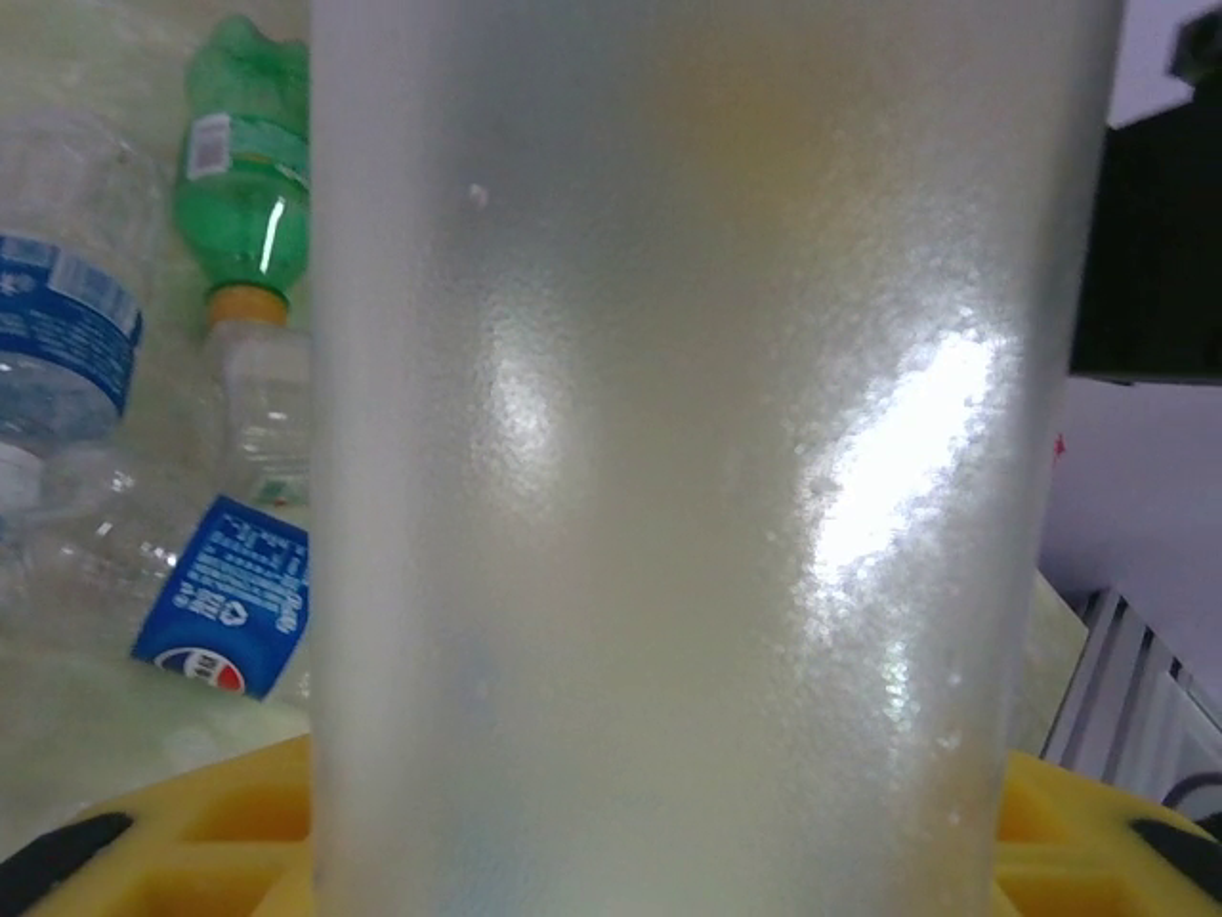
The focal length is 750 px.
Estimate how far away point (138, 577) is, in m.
0.21
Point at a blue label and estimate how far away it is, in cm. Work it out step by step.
Pixel: (226, 619)
Opposite edges: (201, 677), (273, 518)
Apparent size = sqrt((273 - 201)^2 + (677 - 518)^2) = 175 px
Physical size ≈ 5.2 cm
Distance = focal length * physical size / apparent size = 750 * 5.2 / 175 = 22.3 cm
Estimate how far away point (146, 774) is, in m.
0.23
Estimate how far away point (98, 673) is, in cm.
24.2
